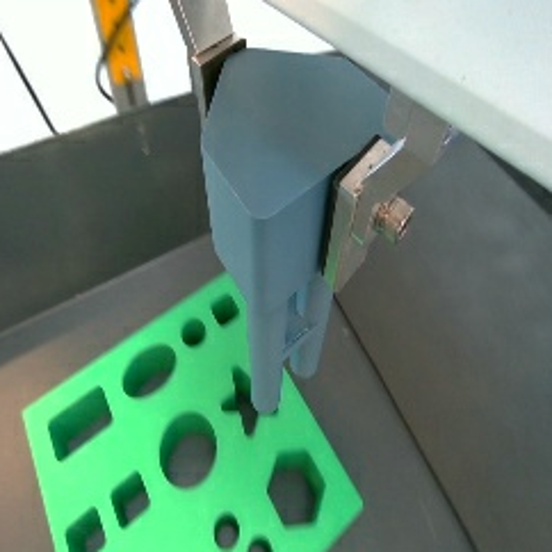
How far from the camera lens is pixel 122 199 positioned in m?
0.416

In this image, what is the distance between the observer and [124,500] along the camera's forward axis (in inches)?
12.82

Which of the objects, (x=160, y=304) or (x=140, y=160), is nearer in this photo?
(x=140, y=160)

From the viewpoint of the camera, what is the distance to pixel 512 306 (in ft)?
1.151

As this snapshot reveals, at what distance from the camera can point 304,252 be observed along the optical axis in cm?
13.0

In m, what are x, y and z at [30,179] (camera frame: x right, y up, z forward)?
(-0.255, 0.076, 0.356)

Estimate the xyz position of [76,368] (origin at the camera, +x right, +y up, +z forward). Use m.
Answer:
(-0.229, -0.079, 0.397)

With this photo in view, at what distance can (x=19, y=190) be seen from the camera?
35.6 centimetres

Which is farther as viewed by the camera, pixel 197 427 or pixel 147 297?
pixel 147 297

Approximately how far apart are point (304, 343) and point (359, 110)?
0.107 metres

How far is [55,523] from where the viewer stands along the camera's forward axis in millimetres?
288

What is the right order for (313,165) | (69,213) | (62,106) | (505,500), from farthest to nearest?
1. (62,106)
2. (69,213)
3. (505,500)
4. (313,165)

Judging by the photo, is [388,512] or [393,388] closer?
[388,512]

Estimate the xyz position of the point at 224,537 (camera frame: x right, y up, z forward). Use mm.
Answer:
(-48, -183, 329)

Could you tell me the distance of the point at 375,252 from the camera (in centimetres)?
44.0

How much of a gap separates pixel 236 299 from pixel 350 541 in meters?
0.217

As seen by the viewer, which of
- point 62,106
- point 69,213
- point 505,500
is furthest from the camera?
point 62,106

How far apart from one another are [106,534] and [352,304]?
31.8 centimetres

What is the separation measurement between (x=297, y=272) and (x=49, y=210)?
35.9 cm

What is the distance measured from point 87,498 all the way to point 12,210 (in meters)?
0.235

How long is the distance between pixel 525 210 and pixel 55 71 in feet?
1.709

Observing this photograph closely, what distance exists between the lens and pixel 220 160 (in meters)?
0.116

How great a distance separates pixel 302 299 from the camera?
0.625 ft
